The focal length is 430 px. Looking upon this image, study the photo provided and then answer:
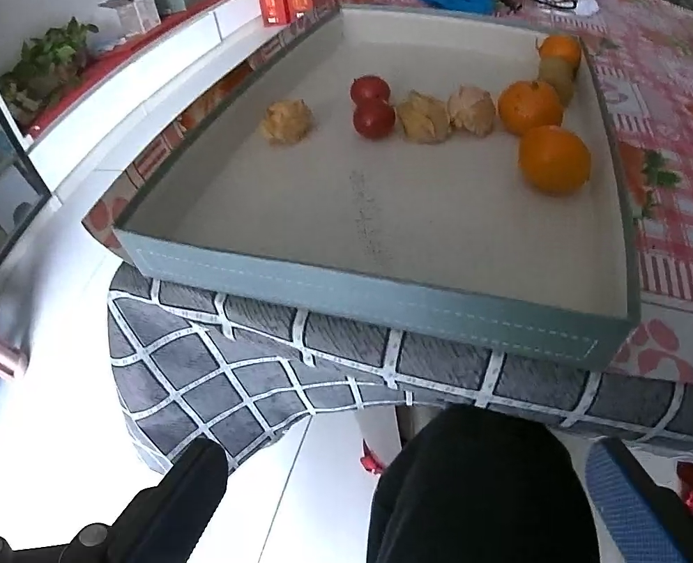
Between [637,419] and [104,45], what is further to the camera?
[104,45]

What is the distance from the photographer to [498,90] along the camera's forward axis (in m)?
0.262

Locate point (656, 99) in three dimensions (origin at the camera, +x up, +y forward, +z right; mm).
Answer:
(159, 261, 246)

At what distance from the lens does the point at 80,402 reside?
2.594 ft

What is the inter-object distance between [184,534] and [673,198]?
26.9 centimetres

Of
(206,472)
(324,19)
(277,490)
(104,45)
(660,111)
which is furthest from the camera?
(104,45)

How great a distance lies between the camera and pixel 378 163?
0.218 m

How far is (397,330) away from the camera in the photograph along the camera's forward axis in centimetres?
16.0

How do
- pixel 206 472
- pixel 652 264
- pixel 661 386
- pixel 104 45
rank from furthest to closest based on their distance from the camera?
pixel 104 45 → pixel 652 264 → pixel 661 386 → pixel 206 472

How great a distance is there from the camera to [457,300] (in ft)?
0.419

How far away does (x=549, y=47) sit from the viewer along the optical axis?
265 mm

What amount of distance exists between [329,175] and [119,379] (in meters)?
0.178

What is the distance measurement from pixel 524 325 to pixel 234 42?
228.5 centimetres

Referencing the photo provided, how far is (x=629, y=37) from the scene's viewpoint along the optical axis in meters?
0.357

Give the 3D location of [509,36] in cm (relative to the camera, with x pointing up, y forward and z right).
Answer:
(20.5, 29.2, 12.5)

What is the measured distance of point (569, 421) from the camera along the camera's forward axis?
0.147 meters

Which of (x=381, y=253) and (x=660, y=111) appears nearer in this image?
(x=381, y=253)

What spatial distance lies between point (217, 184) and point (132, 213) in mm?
60

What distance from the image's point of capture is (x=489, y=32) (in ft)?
0.972

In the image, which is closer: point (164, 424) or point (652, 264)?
point (652, 264)

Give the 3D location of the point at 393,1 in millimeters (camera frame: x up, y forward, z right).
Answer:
(339, 434, 44)

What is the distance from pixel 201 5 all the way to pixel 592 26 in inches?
74.88

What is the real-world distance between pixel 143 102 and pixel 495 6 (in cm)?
155.0
